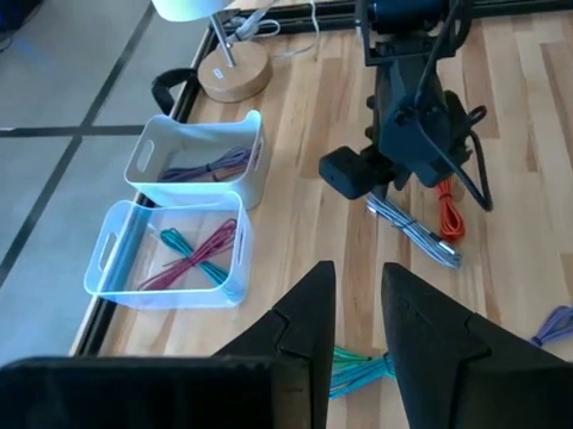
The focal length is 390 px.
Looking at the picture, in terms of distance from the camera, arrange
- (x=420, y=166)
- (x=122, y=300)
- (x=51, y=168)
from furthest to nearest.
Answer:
(x=51, y=168) > (x=122, y=300) > (x=420, y=166)

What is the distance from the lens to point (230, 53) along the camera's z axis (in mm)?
727

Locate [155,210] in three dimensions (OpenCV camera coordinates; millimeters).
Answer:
(-203, -6, 625)

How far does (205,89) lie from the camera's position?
2.455 ft

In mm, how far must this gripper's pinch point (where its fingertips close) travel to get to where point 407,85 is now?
240

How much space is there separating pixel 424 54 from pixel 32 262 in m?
1.97

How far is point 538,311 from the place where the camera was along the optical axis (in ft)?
1.38

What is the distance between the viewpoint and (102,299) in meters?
0.56

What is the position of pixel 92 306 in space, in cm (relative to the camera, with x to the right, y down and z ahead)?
(-26.7, 12.9, 55.8)

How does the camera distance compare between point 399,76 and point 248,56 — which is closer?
point 399,76

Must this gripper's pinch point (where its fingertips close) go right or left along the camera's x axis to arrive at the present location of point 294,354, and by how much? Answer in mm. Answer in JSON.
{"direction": "left", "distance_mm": 19}

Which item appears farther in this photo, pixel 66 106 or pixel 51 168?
pixel 66 106

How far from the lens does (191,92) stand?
76.6 cm

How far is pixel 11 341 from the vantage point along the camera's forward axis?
1608mm

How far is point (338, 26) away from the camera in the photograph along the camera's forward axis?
791 millimetres

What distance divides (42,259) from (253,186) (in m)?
1.62

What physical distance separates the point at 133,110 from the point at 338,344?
2.15 metres

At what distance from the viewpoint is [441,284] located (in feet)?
1.53

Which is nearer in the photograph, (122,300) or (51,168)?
(122,300)

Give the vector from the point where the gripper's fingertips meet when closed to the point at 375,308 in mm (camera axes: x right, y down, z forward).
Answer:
(91, 97, 366)

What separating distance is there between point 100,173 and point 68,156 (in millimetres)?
283

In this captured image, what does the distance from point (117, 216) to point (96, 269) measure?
0.08 m

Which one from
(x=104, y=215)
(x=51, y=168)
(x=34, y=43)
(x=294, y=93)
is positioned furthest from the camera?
(x=34, y=43)

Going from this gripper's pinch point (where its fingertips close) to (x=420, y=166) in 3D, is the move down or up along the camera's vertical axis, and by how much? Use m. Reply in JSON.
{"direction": "up", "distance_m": 0.066}

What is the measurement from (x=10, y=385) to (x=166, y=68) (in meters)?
2.63

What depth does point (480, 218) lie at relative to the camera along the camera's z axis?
499 millimetres

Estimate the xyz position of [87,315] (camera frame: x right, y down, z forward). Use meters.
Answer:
(-0.272, 0.139, 0.554)
